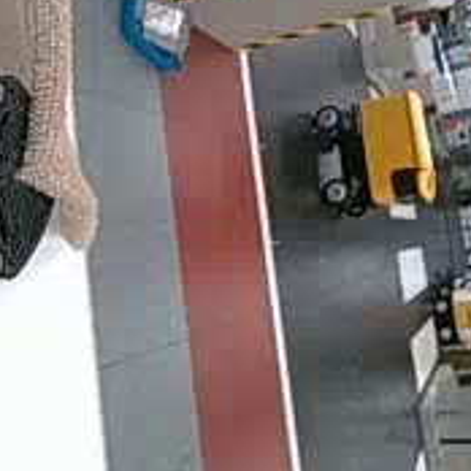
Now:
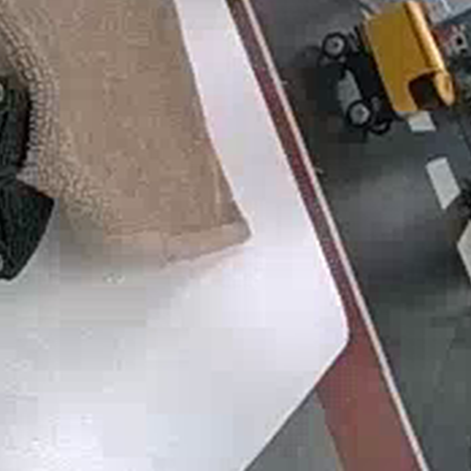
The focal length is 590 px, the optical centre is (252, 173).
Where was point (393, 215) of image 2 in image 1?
[349, 301]
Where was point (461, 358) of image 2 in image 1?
[388, 462]
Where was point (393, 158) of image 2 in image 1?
[365, 239]
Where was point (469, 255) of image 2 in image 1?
[421, 354]
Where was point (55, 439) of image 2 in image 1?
out of view
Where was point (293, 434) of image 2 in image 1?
out of view
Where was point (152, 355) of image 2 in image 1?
out of view
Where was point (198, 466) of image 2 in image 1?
out of view
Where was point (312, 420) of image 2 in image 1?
out of view
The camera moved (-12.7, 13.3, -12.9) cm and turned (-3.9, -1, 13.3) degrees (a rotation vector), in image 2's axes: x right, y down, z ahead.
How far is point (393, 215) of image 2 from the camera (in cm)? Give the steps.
Same point in image 1: (349, 301)
Lens distortion: small
Without the rotation = (349, 301) rotated by (3.9, 1, -13.3) degrees = (380, 234)
Parallax in y = 234 - 215 = 19 px
Pixels from centre = 234 - 173 = 61 px
Depth = (focal length × move down - pixels from centre × move ahead) / parallax = (590 × 13.3 - 61 × (-12.9)) / 19 = (7847 - (-786.9)) / 19 = 8633.9 / 19 = 454.4 cm
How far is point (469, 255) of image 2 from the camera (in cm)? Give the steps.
Same point in image 1: (421, 354)
Lens distortion: small
Without the rotation = (421, 354) rotated by (3.9, 1, -13.3) degrees = (462, 268)
Parallax in y = 268 - 255 = 13 px
Pixels from centre = 268 - 173 = 95 px
Depth = (focal length × move down - pixels from centre × move ahead) / parallax = (590 × 13.3 - 95 × (-12.9)) / 13 = (7847 - (-1225.5)) / 13 = 9072.5 / 13 = 697.9 cm
